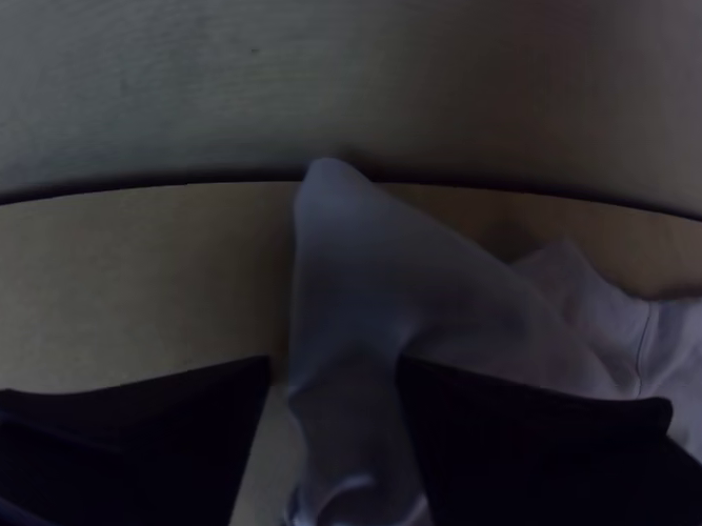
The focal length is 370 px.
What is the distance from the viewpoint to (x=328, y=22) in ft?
0.319

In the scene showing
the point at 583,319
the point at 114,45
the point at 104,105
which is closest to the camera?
the point at 114,45

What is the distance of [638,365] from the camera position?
0.130 metres

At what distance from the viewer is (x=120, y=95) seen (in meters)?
0.107

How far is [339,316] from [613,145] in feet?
0.585

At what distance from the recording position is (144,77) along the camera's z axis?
0.103 m

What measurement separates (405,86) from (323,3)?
48 millimetres

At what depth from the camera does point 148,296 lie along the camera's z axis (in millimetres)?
115

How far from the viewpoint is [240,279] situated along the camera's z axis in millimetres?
124

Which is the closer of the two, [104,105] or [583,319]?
[104,105]

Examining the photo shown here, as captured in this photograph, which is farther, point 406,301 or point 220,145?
point 220,145

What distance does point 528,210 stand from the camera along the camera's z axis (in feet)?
0.541

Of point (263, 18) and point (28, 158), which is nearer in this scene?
point (263, 18)

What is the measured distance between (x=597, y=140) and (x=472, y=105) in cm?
8.4

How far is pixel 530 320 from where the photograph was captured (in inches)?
4.46

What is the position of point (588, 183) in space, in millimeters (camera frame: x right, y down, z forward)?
(150, -50, 190)

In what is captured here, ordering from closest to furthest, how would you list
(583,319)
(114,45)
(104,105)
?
1. (114,45)
2. (104,105)
3. (583,319)

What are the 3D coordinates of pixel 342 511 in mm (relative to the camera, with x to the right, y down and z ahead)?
(-2, 72, 87)

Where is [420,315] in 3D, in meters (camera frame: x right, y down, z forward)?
(0.022, 0.016, 0.111)

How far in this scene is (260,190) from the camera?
0.138 meters

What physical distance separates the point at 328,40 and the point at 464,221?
9.4cm

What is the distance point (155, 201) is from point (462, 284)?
4.64 inches

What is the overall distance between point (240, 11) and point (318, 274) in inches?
3.51
